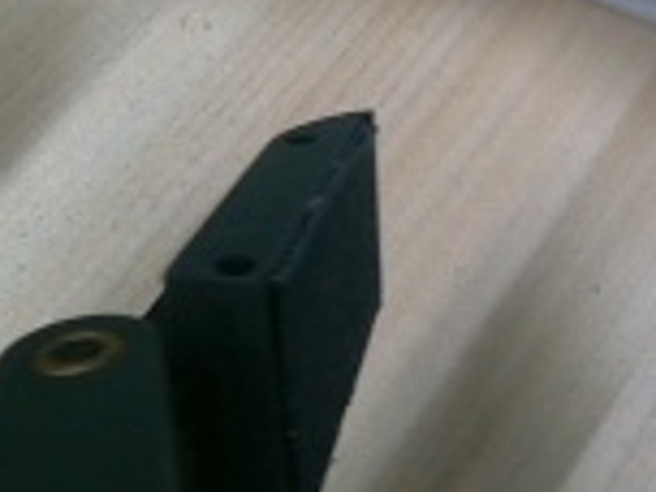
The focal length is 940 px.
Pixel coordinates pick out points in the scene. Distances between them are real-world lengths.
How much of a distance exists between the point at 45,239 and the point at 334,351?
0.07 m

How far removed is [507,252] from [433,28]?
1.51 inches

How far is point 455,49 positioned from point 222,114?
37 millimetres

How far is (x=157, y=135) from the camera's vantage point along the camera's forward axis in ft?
0.47

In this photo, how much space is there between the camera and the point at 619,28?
0.15 meters

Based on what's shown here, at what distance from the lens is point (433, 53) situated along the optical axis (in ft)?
0.48

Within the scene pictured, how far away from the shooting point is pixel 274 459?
0.258ft

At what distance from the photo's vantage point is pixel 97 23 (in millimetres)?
147

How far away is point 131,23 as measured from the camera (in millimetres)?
148

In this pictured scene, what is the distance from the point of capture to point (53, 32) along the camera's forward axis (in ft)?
0.48

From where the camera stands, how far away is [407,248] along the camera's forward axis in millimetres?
140

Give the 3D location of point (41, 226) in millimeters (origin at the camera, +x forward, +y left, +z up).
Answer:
(140, 38, 3)

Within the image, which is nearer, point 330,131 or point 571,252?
point 330,131

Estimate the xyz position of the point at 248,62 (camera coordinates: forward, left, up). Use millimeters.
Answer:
(147, 11, 28)

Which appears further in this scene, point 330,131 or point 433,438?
point 433,438

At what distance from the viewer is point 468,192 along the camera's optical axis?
0.468 ft

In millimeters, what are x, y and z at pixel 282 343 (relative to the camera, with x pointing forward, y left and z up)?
(75, 3, -7)

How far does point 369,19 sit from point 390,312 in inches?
1.84

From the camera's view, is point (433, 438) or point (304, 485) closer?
point (304, 485)

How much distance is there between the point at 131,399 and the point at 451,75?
3.60 inches
